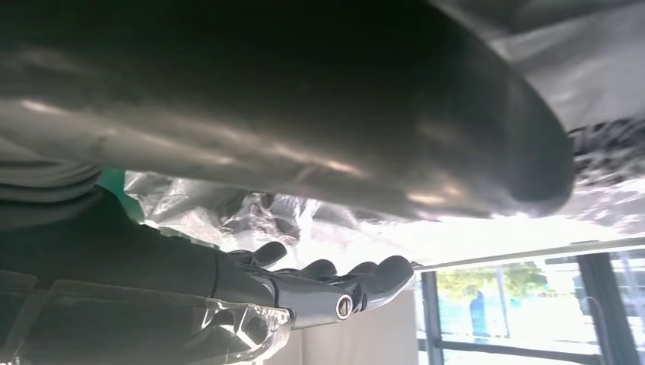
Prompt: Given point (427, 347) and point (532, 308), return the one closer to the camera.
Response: Point (532, 308).

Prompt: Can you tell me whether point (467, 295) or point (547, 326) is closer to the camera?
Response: Point (547, 326).

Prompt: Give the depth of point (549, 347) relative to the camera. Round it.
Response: 2.1 m.

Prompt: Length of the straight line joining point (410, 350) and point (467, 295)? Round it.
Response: 0.6 m.

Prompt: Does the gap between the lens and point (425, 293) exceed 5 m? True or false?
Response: False.

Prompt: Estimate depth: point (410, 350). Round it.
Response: 2.5 m.

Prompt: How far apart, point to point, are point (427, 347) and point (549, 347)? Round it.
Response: 0.9 m.

